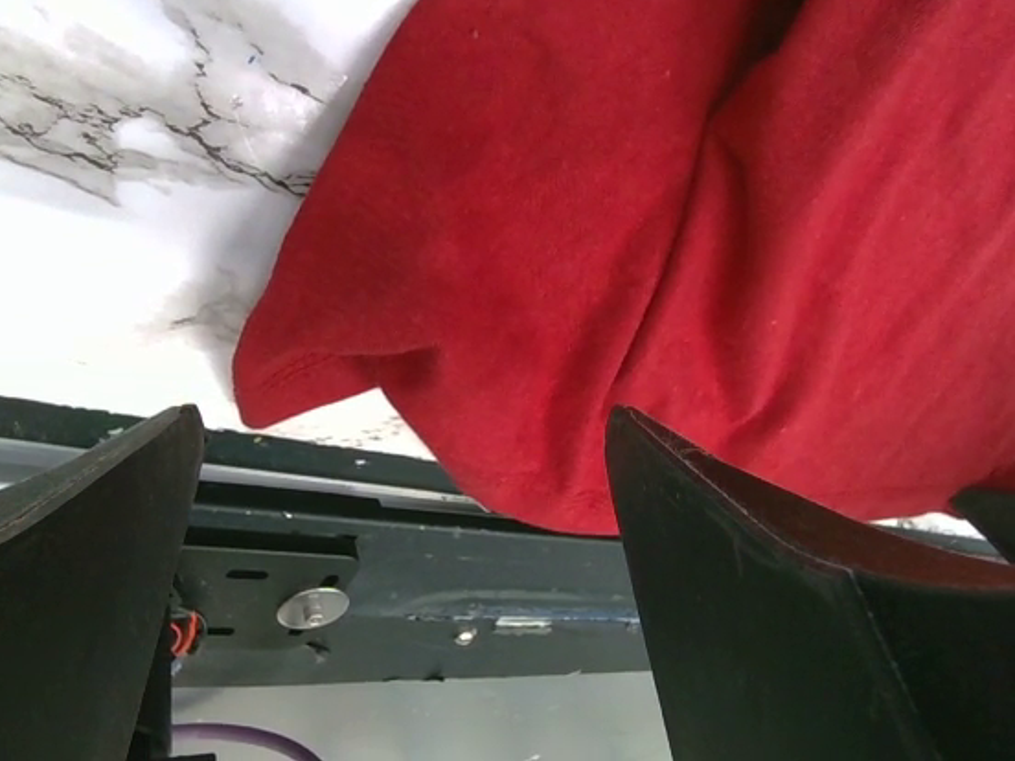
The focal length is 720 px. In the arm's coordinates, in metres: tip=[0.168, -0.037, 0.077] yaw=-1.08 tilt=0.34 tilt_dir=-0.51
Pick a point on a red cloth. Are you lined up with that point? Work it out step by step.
Red cloth: at (673, 160)
Where the gripper would land: (344, 262)
Error right in the picture: about 0.097 m
Error up in the picture: about 0.015 m
Picture right, in the arm's axes = (cos(yaw), sin(yaw)) = (cos(-1.08), sin(-1.08)) = (0.471, -0.882)
Picture up, in the arm's axes = (-sin(yaw), cos(yaw)) = (0.882, 0.471)
Move = error right * picture right + error up * picture up = 0.097 * (0.471, -0.882) + 0.015 * (0.882, 0.471) = (0.059, -0.078) m
Goal = tip + move = (0.168, -0.037) + (0.059, -0.078) = (0.227, -0.115) m
Distance to move = sqrt(0.059^2 + (-0.078)^2) = 0.098 m
Lined up (within 0.02 m)? 0.098 >= 0.02, so no
